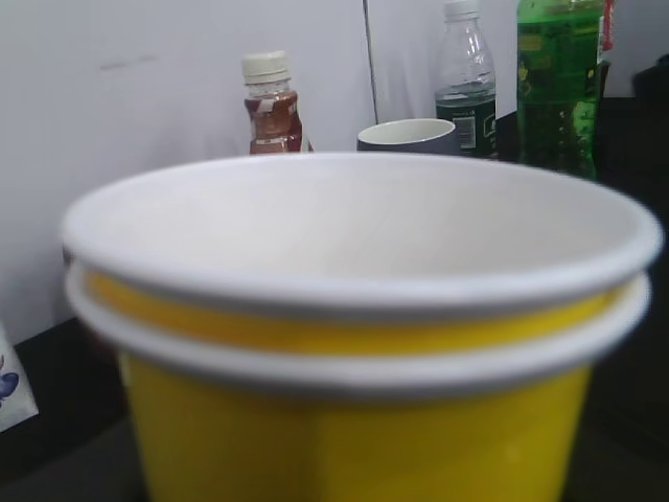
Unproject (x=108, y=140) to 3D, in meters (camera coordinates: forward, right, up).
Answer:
(0.361, -0.158, 0.065)

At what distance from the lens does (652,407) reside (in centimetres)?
21.7

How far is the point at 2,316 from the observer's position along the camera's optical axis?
1.088 feet

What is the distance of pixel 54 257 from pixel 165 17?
186mm

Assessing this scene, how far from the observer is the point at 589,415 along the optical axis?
0.718 ft

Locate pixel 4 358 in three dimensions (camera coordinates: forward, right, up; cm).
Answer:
(25.8, -16.4, -6.2)

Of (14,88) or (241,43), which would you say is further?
(241,43)

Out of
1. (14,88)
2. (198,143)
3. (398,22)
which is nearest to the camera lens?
(14,88)

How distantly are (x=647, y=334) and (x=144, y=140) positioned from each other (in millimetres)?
341

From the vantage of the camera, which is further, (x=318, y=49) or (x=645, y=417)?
(x=318, y=49)

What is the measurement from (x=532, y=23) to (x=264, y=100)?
23.3 cm

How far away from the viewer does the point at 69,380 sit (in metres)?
0.294

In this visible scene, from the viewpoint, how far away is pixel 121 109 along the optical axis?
0.363 metres

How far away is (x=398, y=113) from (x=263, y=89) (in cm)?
27.4

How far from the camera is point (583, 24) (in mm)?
394

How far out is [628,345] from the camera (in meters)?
0.254

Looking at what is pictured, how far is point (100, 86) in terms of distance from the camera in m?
0.350

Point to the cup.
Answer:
(355, 344)
